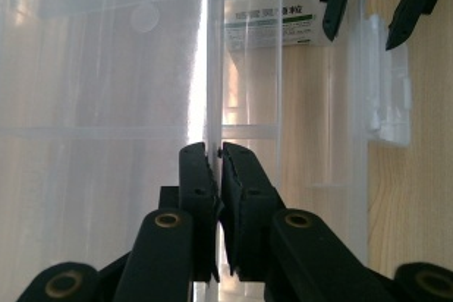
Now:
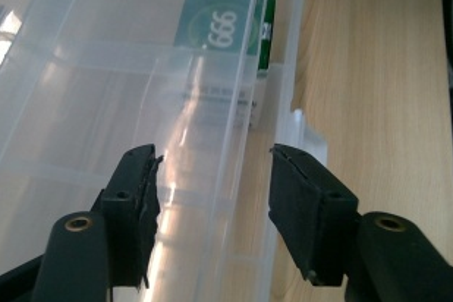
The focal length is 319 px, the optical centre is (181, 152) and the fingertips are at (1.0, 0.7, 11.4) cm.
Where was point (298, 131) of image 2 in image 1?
[377, 38]
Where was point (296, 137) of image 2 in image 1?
[377, 45]
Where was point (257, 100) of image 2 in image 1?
[313, 11]
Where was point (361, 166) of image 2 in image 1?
[447, 60]
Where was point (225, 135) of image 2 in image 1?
[277, 60]
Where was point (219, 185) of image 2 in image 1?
[280, 114]
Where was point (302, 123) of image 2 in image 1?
[381, 29]
